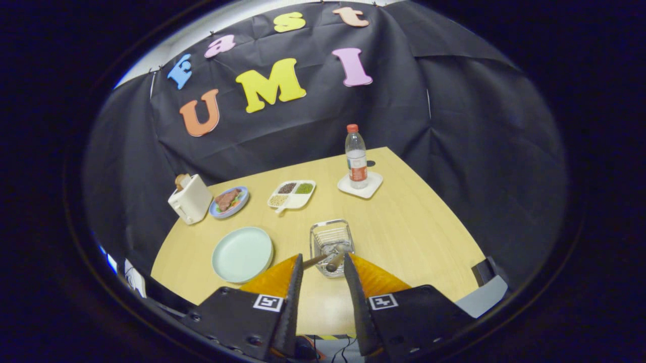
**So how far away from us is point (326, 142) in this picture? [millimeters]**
around 938 millimeters

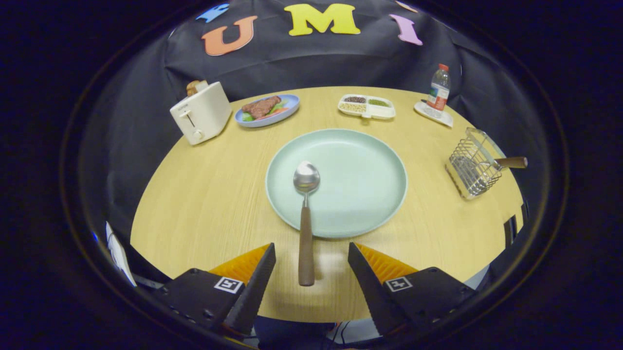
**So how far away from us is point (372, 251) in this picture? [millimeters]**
around 120 millimeters

